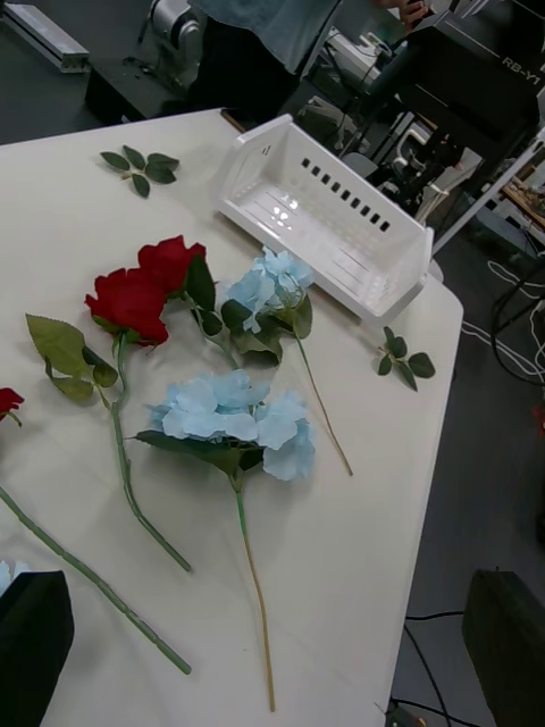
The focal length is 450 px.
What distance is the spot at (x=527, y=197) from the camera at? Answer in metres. It's about 2.83 metres away.
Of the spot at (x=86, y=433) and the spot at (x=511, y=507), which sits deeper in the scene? That's the spot at (x=511, y=507).
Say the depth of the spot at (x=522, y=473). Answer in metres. I'd estimate 2.17 metres.
